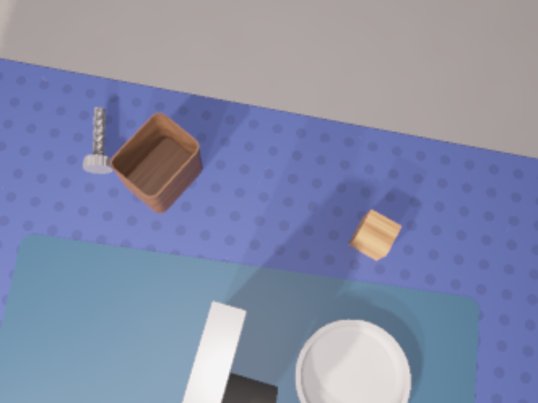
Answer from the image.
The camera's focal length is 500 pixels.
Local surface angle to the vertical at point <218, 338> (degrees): 90
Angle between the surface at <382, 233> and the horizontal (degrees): 0
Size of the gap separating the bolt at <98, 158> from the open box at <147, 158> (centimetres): 1.1
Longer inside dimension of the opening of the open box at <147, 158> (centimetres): 6.7
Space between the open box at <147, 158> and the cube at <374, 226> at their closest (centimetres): 16.5
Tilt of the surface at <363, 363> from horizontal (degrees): 0
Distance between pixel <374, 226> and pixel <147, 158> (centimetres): 23.6
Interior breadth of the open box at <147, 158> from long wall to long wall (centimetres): 5.2
